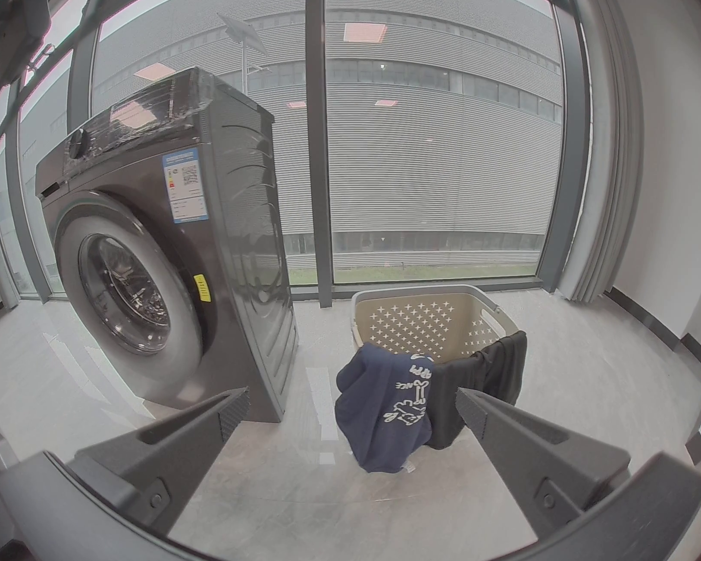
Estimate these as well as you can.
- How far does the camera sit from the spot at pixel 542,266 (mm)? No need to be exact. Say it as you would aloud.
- One thousand two hundred seventy-four millimetres
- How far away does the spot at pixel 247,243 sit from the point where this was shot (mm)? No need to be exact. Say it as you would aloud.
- Four hundred twenty-nine millimetres
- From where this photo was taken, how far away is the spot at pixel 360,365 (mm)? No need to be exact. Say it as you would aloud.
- Three hundred ninety-five millimetres
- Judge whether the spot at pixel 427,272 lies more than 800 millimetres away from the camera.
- Yes
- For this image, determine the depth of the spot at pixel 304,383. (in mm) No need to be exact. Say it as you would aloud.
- Seven hundred thirty-five millimetres
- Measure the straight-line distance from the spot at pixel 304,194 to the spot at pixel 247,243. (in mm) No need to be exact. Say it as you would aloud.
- Six hundred sixty-four millimetres
